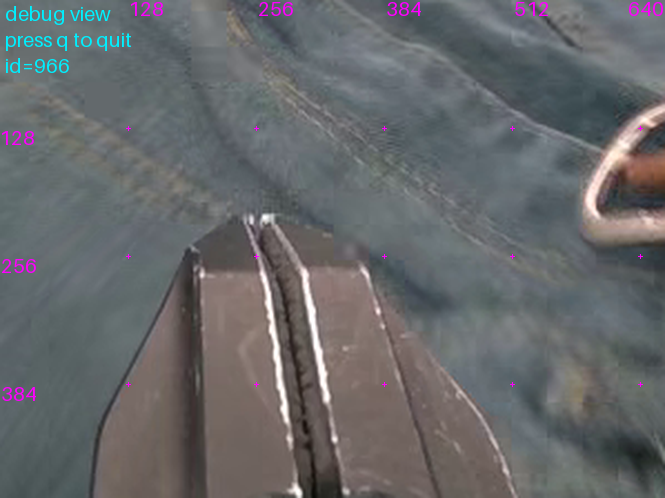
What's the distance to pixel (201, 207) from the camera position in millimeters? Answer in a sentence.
Looking through the camera, pixel (201, 207) is about 169 millimeters away.
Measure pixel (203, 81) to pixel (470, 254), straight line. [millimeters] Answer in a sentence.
The 3D distance between pixel (203, 81) and pixel (470, 254) comes to 66 millimeters.
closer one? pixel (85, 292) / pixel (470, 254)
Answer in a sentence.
Between pixel (85, 292) and pixel (470, 254), the lens is nearest to pixel (85, 292).
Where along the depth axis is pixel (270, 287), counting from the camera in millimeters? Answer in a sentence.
Along the camera's viewing axis, pixel (270, 287) is 77 millimeters out.
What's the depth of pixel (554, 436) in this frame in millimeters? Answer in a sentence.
From where the picture was taken, pixel (554, 436) is about 168 millimeters away.
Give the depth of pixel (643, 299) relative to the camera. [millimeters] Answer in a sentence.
The distance between the lens and pixel (643, 299) is 190 millimeters.
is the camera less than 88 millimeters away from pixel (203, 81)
Nope
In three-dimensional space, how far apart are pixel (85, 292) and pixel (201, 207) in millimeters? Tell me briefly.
Straight-line distance, pixel (85, 292) to pixel (201, 207): 30 millimeters.
